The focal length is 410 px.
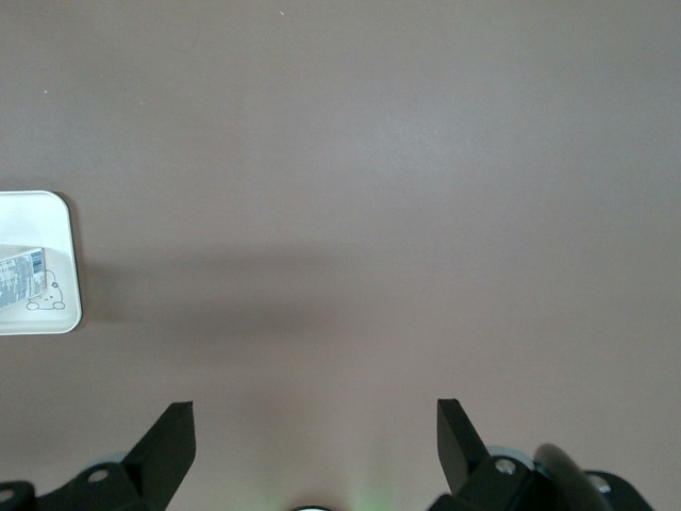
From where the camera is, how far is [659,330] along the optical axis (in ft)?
2.10

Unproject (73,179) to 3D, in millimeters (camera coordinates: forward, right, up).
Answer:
(608, -401, 116)

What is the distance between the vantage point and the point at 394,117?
1.932 ft

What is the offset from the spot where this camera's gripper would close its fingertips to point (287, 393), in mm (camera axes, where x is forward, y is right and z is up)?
(499, -78, -160)

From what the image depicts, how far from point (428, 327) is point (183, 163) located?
1.457 feet

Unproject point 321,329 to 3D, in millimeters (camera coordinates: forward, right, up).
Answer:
(644, -33, -113)

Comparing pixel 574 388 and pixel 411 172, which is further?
pixel 574 388

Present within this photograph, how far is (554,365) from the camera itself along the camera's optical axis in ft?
2.13

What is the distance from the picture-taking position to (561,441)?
673mm

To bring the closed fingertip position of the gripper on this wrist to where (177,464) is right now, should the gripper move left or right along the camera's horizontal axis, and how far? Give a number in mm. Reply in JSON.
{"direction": "left", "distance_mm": 43}

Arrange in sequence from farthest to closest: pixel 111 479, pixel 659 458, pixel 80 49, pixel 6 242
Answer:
pixel 659 458 > pixel 6 242 > pixel 80 49 > pixel 111 479

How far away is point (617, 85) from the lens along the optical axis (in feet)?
1.90

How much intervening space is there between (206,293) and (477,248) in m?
0.42

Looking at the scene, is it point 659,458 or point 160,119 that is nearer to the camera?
point 160,119

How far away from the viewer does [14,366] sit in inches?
25.94

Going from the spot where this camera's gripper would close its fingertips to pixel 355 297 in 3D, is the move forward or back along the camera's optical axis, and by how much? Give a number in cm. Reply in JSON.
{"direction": "forward", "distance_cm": 47.1}

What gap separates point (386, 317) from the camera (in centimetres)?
63.9

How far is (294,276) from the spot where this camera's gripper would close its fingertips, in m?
0.47

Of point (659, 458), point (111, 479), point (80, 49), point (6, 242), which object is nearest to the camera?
point (111, 479)

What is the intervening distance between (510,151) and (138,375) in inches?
26.40

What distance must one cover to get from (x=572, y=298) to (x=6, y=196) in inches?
34.24

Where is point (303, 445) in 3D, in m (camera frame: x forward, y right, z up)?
(0.678, -0.065, -0.312)

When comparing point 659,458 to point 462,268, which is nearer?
point 462,268

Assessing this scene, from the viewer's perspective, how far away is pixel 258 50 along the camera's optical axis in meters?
0.57

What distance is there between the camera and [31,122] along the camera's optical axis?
0.59m

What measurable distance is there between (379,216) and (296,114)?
0.19m

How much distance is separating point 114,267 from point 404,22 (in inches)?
22.00
